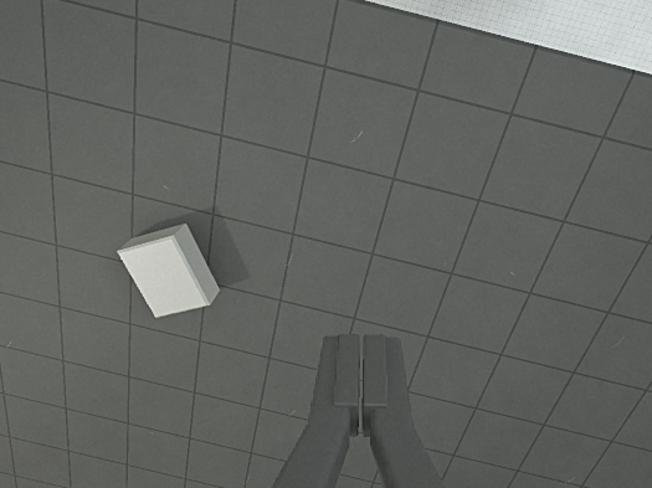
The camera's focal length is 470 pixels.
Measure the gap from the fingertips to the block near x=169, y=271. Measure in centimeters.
15.6
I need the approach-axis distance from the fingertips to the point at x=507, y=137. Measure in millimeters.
118
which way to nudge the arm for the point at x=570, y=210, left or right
right
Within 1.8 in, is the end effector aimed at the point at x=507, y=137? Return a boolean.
False
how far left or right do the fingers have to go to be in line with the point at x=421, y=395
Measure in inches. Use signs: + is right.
+1.5
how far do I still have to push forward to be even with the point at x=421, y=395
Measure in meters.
0.085
